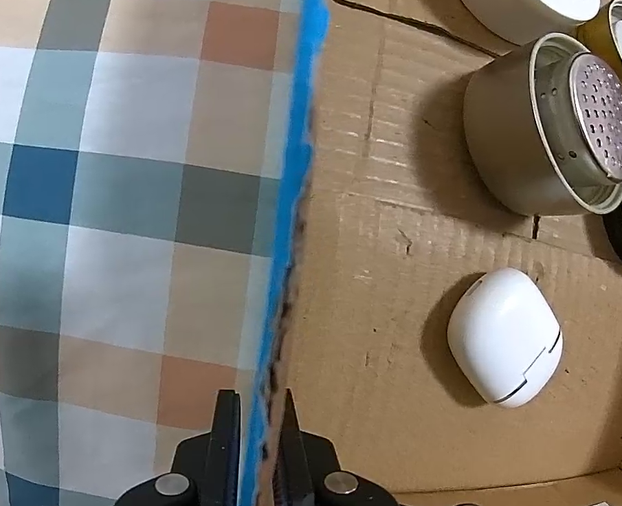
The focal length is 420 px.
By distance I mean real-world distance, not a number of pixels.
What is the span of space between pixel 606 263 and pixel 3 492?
326 mm

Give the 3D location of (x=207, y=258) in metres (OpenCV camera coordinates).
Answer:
(-0.039, 0.002, 0.155)

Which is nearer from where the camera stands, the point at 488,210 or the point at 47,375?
the point at 47,375

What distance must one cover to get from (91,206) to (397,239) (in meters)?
0.12

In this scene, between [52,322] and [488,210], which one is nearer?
[52,322]

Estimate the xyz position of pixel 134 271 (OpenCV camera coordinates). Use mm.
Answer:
(-67, 6, 150)

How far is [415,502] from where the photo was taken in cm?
16.0

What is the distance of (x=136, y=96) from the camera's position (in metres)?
0.15

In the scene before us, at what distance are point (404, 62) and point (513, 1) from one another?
58 mm

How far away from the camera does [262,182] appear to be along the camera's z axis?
0.517 feet

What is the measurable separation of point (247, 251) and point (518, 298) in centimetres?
10.5

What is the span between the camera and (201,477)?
0.247 feet

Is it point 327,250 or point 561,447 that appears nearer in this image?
point 327,250

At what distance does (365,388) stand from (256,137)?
0.11m

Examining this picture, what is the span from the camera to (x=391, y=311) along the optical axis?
160mm

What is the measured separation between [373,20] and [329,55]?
0.03m

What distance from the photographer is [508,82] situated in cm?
13.3

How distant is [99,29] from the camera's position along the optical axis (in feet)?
0.47

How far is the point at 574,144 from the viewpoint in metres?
0.12

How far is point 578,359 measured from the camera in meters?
0.18

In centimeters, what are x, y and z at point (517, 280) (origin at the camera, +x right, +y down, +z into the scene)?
(8.1, 0.9, 14.9)
